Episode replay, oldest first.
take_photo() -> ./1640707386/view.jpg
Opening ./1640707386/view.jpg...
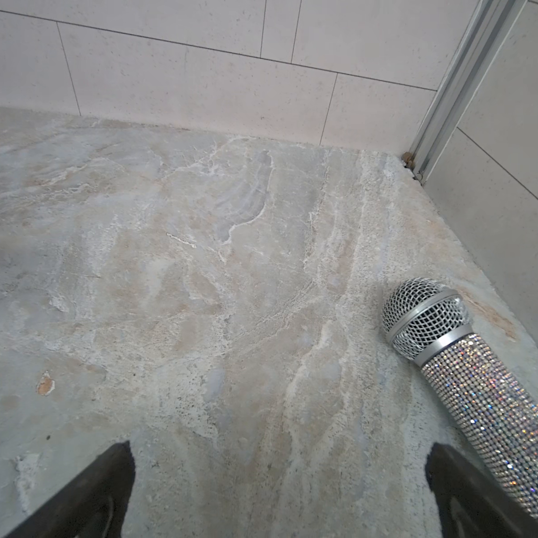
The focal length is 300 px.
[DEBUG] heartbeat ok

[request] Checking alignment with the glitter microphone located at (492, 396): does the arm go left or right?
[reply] right
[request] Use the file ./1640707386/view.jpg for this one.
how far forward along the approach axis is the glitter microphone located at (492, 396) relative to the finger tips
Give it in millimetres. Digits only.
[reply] 58
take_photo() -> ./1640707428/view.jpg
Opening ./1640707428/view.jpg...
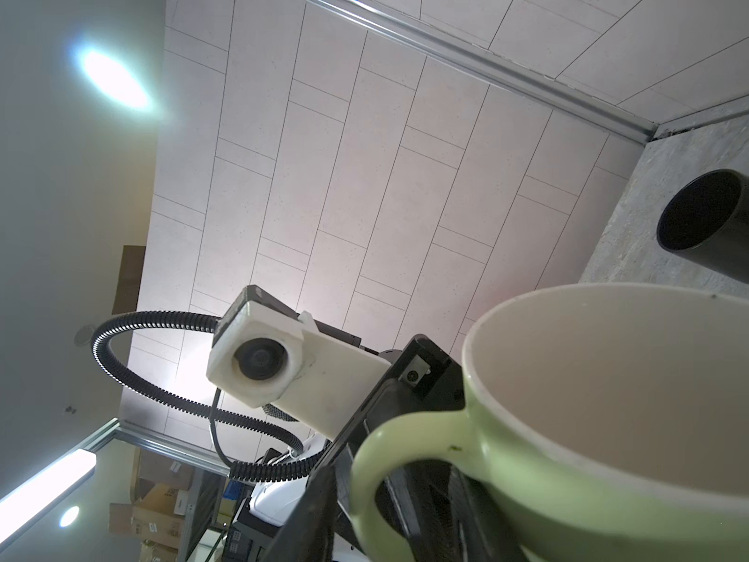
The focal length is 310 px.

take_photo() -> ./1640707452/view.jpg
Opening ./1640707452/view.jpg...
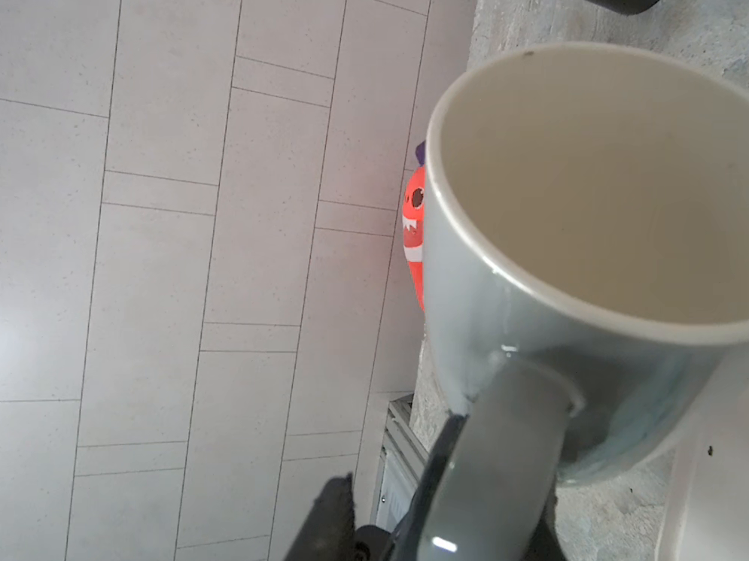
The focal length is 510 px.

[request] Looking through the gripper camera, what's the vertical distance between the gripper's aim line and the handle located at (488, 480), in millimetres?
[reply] 28 up
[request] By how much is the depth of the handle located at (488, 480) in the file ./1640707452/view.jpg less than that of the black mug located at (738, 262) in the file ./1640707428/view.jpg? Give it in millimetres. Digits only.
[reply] 243
